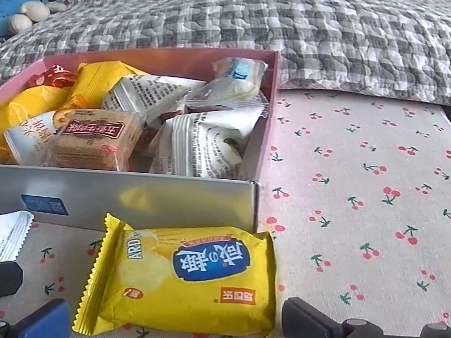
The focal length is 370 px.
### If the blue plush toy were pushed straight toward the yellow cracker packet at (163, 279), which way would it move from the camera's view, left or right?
right

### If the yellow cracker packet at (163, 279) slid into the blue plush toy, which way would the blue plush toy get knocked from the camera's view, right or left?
left

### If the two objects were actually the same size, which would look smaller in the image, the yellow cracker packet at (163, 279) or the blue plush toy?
the blue plush toy

